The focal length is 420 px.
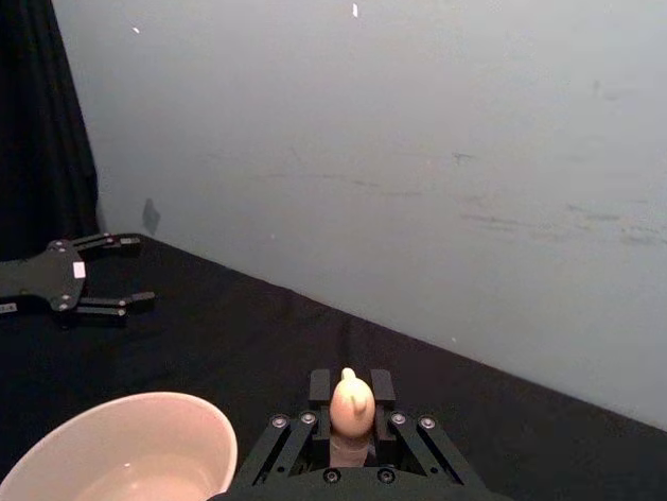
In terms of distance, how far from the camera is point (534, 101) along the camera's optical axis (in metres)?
0.362

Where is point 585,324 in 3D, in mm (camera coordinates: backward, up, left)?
(-390, -69, -236)

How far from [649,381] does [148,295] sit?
451 mm

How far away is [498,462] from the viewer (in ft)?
1.129

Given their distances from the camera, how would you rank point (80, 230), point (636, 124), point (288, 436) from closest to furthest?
1. point (288, 436)
2. point (636, 124)
3. point (80, 230)

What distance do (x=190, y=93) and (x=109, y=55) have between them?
0.235m

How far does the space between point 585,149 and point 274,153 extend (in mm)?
370

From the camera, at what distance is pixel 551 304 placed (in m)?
0.403

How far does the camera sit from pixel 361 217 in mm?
512

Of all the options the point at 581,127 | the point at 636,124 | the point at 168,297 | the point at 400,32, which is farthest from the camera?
the point at 168,297

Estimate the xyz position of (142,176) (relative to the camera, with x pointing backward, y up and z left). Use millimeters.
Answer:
(-793, 141, 365)

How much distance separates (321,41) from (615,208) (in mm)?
345

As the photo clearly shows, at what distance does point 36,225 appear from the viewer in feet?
2.820

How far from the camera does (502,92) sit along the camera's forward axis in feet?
1.234

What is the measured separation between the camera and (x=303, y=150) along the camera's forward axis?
536 millimetres

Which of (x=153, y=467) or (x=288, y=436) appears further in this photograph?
(x=153, y=467)

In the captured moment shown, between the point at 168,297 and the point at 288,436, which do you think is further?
the point at 168,297

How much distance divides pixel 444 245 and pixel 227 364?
27.2cm

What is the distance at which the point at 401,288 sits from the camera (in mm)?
505

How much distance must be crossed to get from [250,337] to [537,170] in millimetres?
358

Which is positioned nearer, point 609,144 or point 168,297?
point 609,144

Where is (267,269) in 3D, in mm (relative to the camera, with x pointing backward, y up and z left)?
(-647, -29, 102)

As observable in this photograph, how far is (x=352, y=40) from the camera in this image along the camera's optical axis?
451mm
